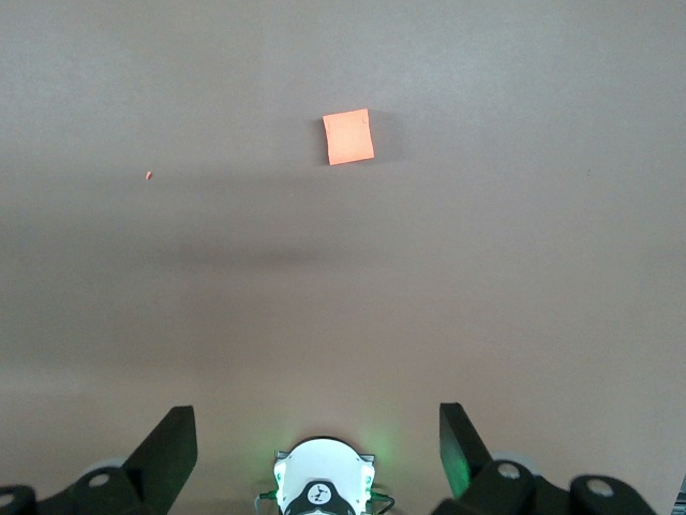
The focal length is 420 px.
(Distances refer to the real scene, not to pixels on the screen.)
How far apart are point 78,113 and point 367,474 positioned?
2.493ft

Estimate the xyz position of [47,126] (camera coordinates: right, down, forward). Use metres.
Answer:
(-0.437, -0.195, 0.603)

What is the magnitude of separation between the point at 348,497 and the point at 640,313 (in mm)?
566

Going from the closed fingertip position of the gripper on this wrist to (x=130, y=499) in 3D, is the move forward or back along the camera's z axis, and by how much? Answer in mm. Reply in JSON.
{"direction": "back", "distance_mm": 70}

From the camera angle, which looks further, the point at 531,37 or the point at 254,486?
the point at 254,486

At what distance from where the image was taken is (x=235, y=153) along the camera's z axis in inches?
23.93

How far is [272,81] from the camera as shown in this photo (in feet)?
1.88

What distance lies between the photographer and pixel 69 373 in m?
0.74

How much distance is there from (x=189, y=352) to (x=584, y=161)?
2.297 ft

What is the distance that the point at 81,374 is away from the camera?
0.74 metres

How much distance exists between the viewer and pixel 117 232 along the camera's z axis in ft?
2.14

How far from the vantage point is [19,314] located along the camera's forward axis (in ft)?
2.32

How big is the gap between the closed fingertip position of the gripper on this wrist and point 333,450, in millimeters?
652

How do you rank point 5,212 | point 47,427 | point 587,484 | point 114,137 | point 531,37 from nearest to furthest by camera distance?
point 587,484 → point 531,37 → point 114,137 → point 5,212 → point 47,427

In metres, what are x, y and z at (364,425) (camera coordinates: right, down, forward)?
(0.035, 0.305, 0.759)

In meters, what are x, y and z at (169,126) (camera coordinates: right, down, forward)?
(-0.255, -0.193, 0.597)

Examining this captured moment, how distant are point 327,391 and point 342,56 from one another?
0.54m

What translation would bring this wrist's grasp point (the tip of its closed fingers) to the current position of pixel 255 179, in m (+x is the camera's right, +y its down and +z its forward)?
(-0.124, -0.178, 0.456)

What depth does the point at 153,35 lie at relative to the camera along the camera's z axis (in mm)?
559

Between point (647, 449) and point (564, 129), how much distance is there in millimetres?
612

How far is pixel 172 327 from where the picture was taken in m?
0.71

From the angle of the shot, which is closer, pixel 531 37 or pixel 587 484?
pixel 587 484

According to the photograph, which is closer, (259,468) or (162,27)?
(162,27)

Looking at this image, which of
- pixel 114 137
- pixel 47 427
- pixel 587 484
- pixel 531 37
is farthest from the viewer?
pixel 47 427

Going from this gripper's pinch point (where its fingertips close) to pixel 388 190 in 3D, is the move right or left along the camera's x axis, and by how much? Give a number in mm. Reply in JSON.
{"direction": "right", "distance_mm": 74}

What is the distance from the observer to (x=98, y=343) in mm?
721

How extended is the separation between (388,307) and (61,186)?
543mm
